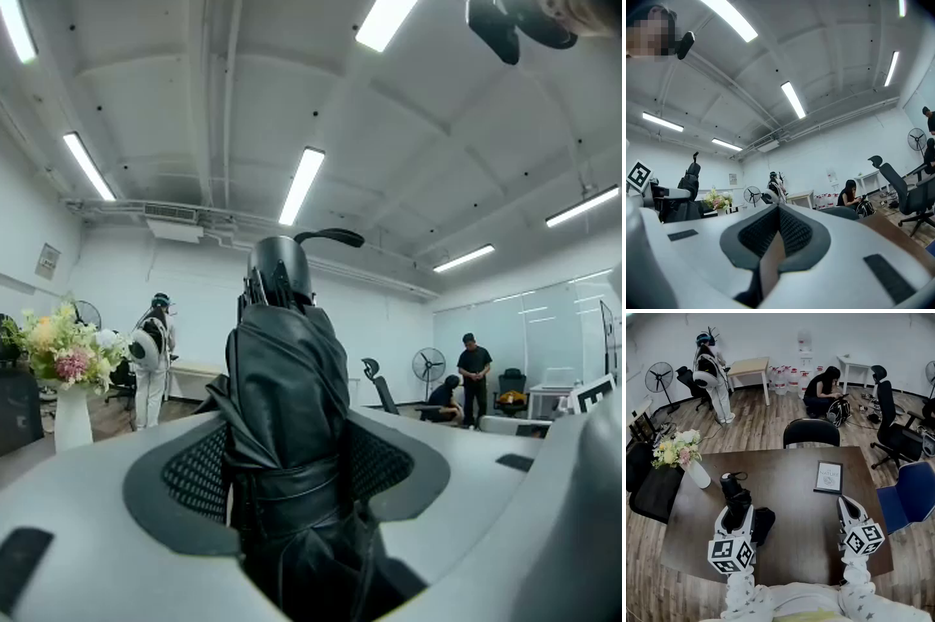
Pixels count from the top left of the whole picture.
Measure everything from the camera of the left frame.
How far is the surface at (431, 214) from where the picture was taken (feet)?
It's about 10.4 feet away.
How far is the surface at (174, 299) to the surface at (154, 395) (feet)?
The distance is about 6.0 feet.
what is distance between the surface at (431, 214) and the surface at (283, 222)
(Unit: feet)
I get 9.0 feet.
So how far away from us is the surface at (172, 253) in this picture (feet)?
It's 9.6 feet away.
